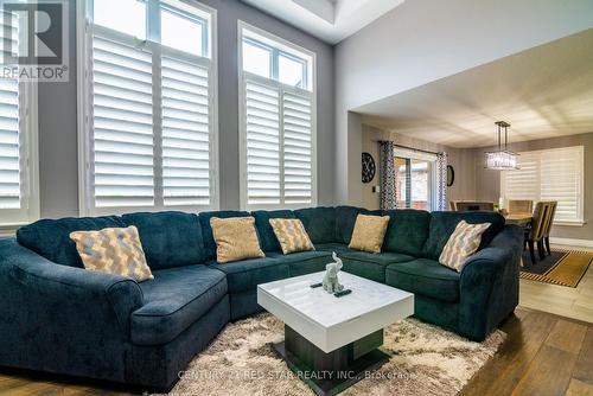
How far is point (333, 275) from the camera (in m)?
1.812
